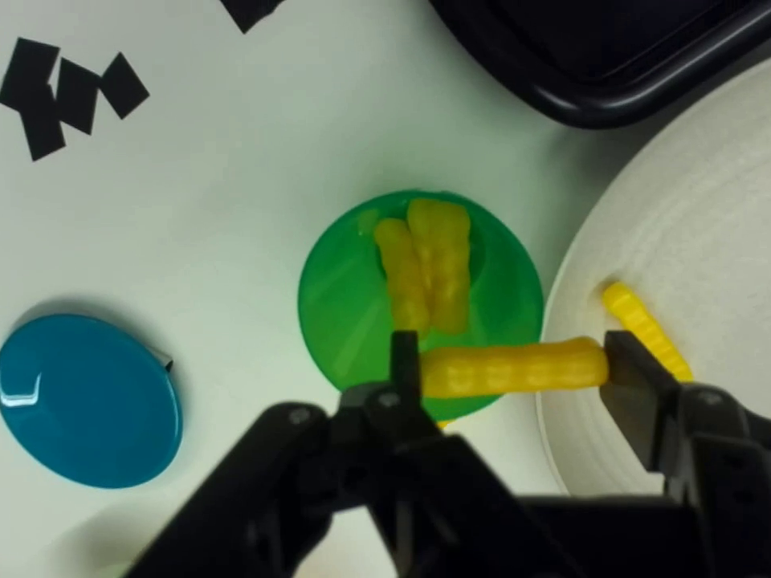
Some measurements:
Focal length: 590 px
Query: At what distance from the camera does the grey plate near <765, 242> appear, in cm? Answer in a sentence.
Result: Along the camera's viewing axis, the grey plate near <765, 242> is 24.2 centimetres out.
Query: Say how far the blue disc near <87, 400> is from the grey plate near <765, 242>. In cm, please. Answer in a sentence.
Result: The grey plate near <765, 242> lies at a distance from the blue disc near <87, 400> of about 32.3 centimetres.
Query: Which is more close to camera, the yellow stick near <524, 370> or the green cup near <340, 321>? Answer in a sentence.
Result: Weighing the yellow stick near <524, 370> against the green cup near <340, 321> for camera distance, the nearer is the yellow stick.
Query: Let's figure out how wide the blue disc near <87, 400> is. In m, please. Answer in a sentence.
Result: The real width of the blue disc near <87, 400> is roughly 0.100 metres.
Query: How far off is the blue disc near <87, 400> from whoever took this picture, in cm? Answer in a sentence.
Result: Looking through the camera, the blue disc near <87, 400> is about 29.9 centimetres away.
